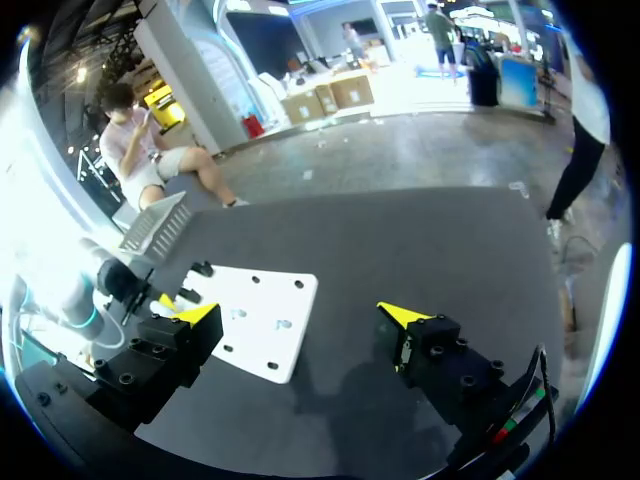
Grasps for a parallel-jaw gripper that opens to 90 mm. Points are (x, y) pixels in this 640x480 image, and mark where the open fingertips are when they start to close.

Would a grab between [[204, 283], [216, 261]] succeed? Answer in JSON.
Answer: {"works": true}

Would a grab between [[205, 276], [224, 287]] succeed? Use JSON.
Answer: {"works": false, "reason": "finger_hits_object"}

